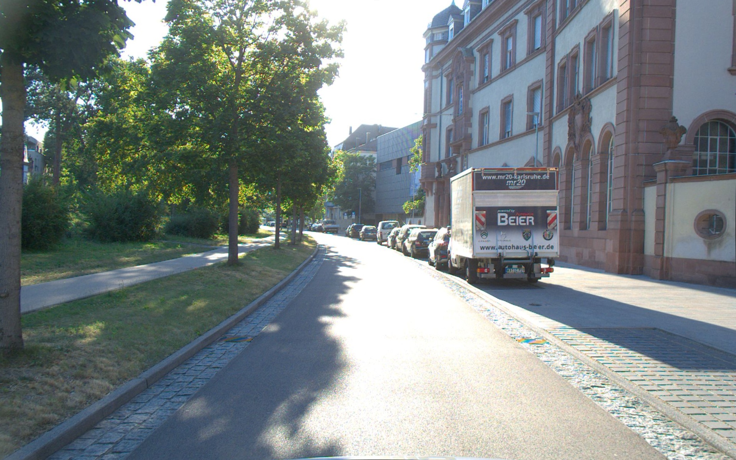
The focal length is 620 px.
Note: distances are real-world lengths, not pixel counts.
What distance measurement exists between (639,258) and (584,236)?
494 cm

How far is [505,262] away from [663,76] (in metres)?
8.76

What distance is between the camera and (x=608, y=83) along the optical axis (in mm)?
23250

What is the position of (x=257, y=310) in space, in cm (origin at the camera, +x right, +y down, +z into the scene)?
(-219, 151, 1160)

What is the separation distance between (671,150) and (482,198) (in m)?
7.07

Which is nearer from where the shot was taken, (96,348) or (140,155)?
(96,348)

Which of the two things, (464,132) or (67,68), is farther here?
(464,132)

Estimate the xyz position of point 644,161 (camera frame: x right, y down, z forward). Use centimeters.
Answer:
(910, -209, 2084)

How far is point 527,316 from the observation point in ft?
36.9

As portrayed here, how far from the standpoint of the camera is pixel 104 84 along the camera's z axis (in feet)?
19.5

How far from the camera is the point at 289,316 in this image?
11064 mm

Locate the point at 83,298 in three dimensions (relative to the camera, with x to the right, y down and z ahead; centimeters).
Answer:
(-496, 118, 1058)

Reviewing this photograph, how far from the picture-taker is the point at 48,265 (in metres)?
16.2

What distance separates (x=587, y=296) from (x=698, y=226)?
6060 millimetres

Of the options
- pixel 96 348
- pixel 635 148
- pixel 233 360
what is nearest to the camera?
pixel 96 348

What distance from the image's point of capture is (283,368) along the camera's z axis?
7129 millimetres

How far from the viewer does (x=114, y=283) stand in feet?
43.8

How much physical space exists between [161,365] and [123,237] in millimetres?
21313

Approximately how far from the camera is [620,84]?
860 inches

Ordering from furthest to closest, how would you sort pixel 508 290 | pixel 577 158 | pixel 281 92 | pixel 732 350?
1. pixel 577 158
2. pixel 281 92
3. pixel 508 290
4. pixel 732 350

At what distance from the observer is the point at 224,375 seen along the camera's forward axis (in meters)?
6.60

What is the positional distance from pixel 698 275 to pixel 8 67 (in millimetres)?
17966

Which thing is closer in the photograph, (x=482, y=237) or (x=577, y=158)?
(x=482, y=237)
